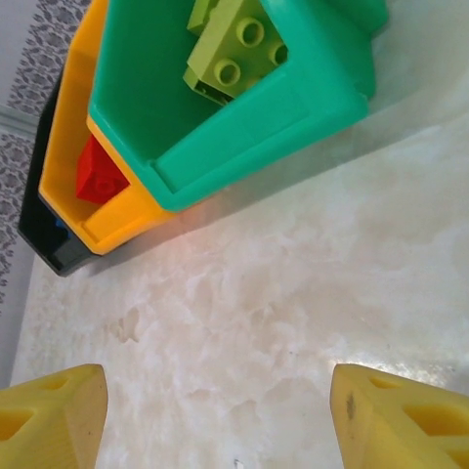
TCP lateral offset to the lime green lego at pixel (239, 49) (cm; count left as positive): -0.8
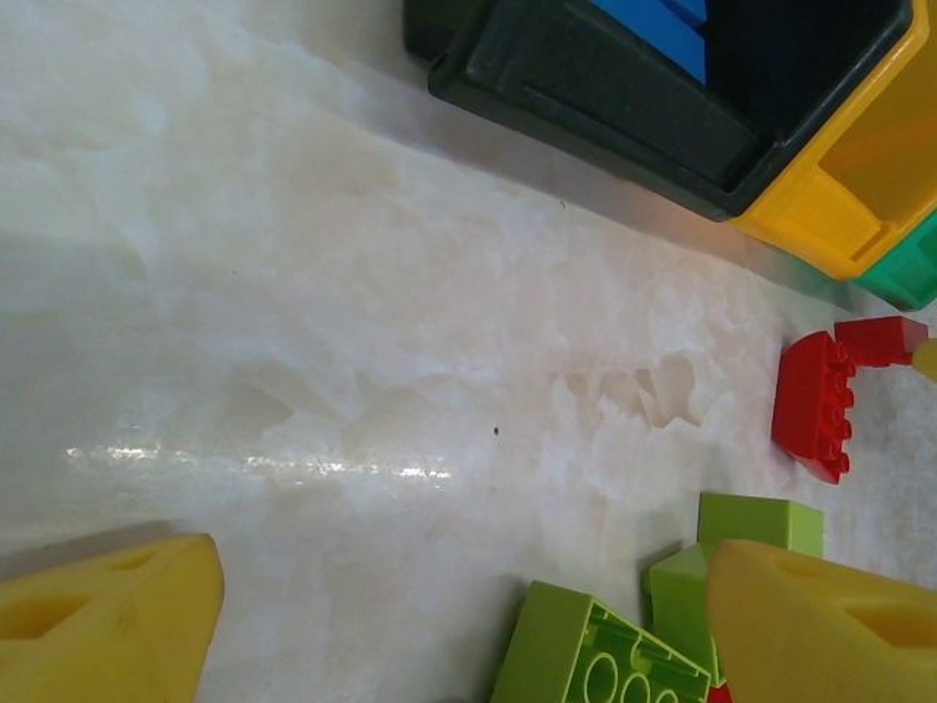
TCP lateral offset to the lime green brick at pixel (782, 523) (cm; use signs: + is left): -10.6
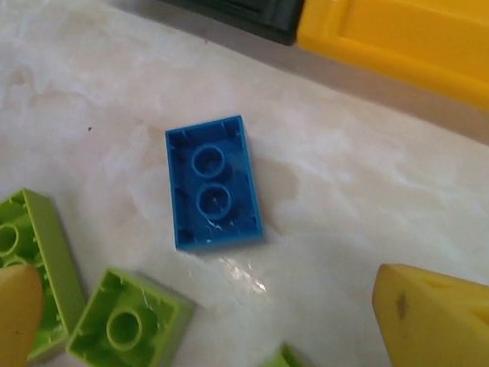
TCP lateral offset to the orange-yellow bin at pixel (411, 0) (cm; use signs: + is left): -6.8
